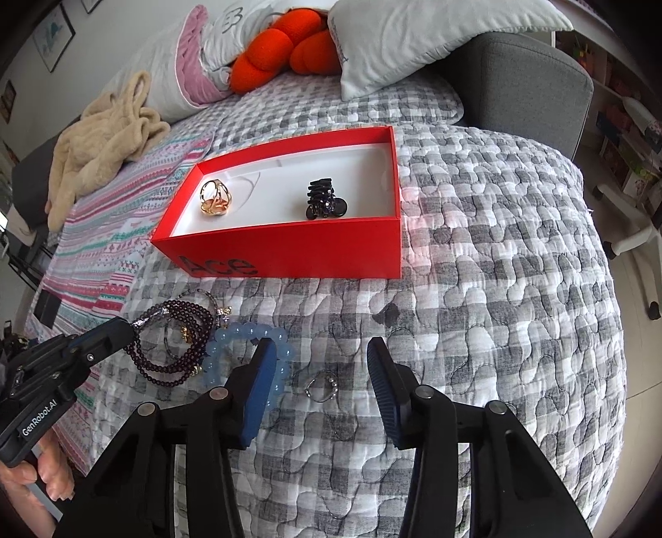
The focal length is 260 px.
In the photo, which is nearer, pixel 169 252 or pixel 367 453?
pixel 367 453

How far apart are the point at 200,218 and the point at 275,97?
41.4cm

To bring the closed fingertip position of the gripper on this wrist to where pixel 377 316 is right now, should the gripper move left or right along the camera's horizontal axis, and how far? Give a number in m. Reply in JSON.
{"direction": "right", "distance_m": 0.032}

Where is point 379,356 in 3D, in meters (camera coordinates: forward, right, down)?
(0.098, 0.022, 0.031)

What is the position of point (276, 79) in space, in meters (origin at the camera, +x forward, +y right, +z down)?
(0.557, -0.137, -0.577)

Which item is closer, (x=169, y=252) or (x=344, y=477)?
(x=344, y=477)

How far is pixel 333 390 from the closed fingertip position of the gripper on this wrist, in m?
0.027

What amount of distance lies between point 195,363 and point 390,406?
144 mm

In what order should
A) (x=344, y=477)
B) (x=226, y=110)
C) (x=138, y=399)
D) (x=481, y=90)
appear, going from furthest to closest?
(x=226, y=110) > (x=481, y=90) > (x=138, y=399) > (x=344, y=477)

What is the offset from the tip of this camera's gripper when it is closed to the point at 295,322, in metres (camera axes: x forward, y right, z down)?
(0.036, -0.019, -0.009)

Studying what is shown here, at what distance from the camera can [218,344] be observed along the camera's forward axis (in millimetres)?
166

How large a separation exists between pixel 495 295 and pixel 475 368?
4.9 centimetres

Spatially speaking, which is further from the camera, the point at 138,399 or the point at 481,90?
the point at 481,90

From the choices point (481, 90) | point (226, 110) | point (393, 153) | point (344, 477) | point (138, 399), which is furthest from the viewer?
point (226, 110)

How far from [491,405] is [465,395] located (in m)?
0.059

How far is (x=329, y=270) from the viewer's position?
0.542 ft

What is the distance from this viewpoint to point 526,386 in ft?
0.339

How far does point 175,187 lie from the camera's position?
1.312 feet

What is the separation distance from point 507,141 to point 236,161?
0.291 meters

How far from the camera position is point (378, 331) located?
0.147 meters

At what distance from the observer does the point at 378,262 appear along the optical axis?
148mm

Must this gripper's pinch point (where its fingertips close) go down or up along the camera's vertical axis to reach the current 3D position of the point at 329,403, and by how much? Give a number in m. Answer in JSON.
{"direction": "down", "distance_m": 0.034}

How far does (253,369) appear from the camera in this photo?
0.090 metres

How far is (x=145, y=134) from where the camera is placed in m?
0.537

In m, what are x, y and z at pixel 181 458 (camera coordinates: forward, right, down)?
(0.128, -0.102, 0.129)

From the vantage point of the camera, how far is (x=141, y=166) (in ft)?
1.728

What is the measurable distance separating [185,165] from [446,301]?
0.486 meters
